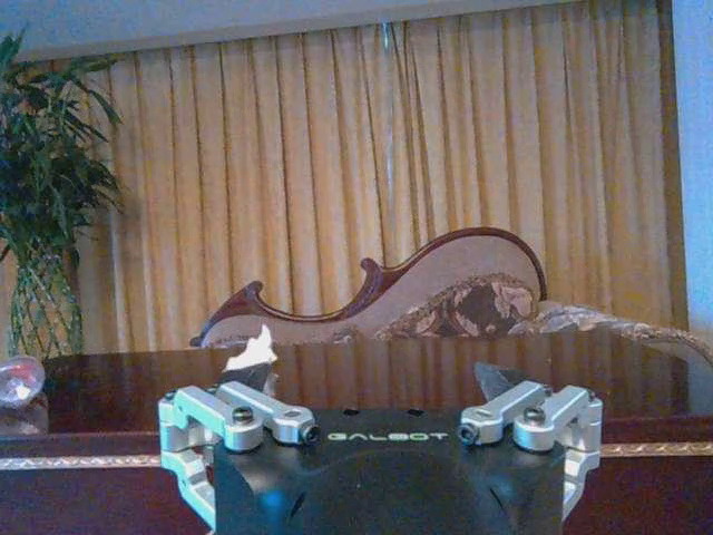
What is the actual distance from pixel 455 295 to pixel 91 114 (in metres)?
2.467

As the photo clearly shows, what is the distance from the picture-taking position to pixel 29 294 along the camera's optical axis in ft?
6.726

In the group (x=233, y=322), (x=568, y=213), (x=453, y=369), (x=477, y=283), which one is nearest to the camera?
(x=453, y=369)

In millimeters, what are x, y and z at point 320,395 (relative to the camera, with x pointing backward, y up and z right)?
(-585, -167, -43)

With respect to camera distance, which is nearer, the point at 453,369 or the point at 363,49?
the point at 453,369

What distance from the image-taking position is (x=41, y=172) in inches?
78.40

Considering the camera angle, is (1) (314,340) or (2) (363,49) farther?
(2) (363,49)

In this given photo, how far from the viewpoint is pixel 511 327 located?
67.94 inches

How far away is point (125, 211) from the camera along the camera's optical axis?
8.919 ft

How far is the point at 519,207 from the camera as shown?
256.0cm

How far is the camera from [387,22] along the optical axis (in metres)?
2.532

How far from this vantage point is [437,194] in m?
2.590

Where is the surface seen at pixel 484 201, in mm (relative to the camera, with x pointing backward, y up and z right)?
(-2579, 410, 777)

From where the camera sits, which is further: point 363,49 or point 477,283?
point 363,49

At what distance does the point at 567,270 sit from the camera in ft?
8.407

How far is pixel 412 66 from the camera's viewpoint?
8.465ft

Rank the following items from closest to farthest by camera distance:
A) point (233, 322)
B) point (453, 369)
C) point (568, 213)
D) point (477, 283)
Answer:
point (453, 369), point (477, 283), point (233, 322), point (568, 213)

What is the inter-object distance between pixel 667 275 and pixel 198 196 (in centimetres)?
281.5

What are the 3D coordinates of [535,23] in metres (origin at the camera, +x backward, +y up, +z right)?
(-2.519, 1.436, 1.062)

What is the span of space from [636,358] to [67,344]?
8.090ft

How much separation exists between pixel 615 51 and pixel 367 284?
2002 millimetres

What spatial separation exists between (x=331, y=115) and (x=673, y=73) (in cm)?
195.7

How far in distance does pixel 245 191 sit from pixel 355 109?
2.698ft
